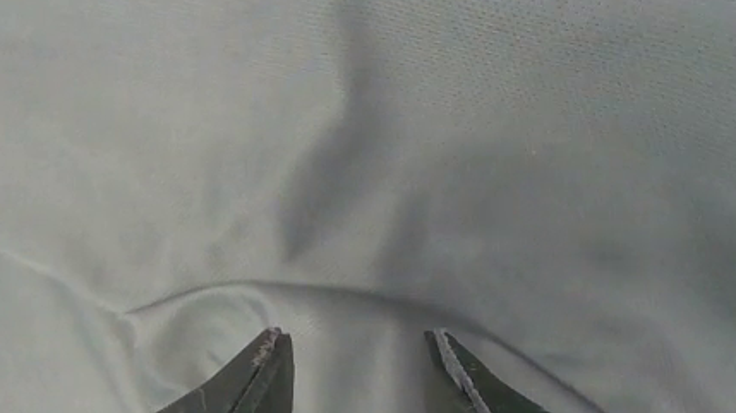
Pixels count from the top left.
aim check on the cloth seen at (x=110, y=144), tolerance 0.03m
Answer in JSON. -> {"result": false}
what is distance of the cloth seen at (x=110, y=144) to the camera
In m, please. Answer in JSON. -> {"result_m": 0.205}
